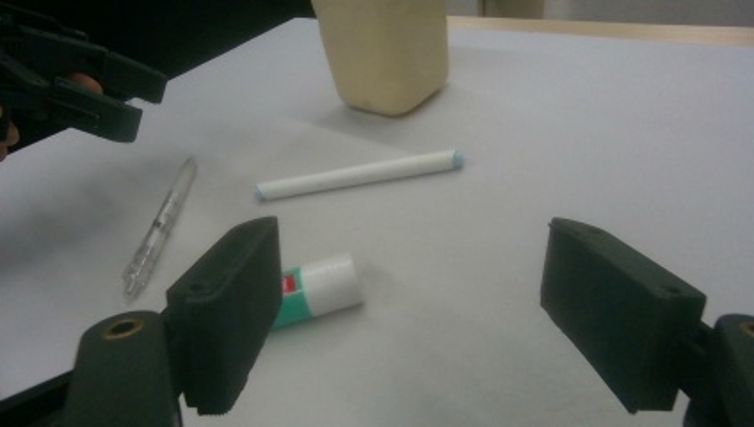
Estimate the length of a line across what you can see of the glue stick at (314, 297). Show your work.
Physical span: about 2.5 cm
Endpoints: (305, 266), (320, 315)
Span in pixels = sqrt((320 - 305)^2 + (315 - 266)^2) = 51 px
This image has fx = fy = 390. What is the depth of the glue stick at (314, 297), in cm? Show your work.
Distance from the camera = focal length * physical span / span in pixels = 390 * 2.5 / 51 = 19.1 cm
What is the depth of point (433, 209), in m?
0.24
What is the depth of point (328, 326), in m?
0.19
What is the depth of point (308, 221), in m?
0.25
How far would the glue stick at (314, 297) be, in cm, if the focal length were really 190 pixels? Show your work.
Distance from the camera = focal length * physical span / span in pixels = 190 * 2.5 / 51 = 9.3 cm
